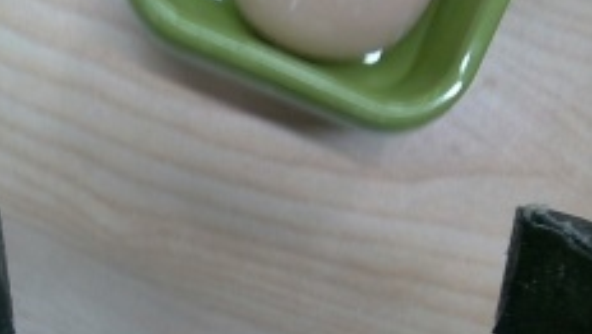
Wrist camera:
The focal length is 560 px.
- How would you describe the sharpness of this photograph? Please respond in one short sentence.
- The photograph is somewhat blurred and lacks fine detail.
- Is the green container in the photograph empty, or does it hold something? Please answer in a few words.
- It holds something.
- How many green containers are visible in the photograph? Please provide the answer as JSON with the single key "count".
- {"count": 1}
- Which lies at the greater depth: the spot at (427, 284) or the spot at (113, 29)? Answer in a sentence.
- My answer is the spot at (427, 284).
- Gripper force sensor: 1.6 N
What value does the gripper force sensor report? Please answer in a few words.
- 1.6 N
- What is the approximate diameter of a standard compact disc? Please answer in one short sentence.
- A standard compact disc is approximately 12 centimetres in diameter.
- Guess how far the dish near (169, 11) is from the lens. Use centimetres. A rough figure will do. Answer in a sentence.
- I'd say 13 cm.
